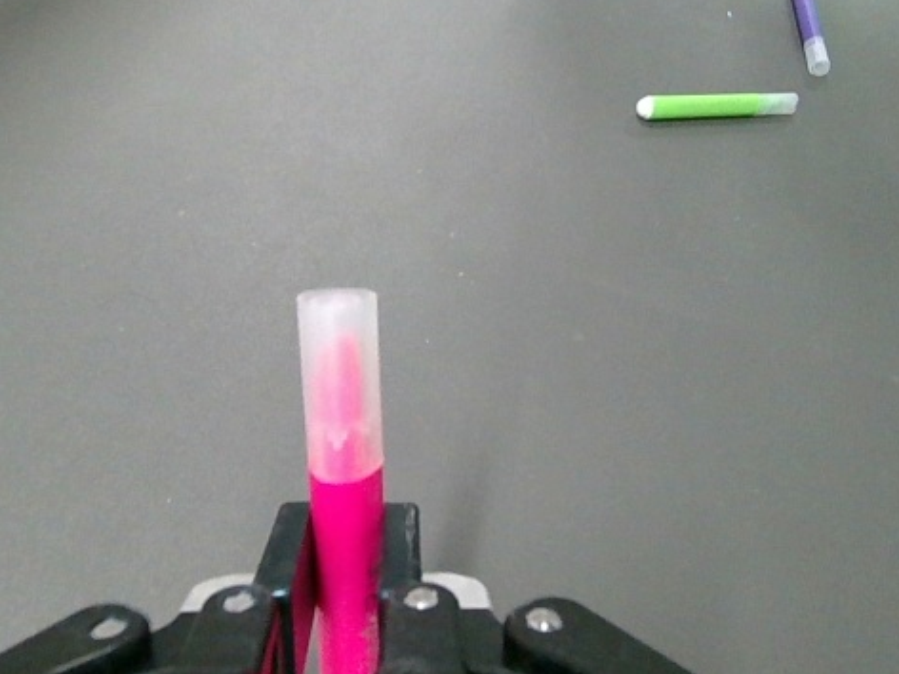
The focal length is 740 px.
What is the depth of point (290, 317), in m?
0.37
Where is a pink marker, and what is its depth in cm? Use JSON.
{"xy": [339, 322], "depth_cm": 14.6}
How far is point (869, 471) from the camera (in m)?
0.37
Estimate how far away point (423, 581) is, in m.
0.13
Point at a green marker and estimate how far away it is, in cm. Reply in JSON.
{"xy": [728, 103], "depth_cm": 52.7}
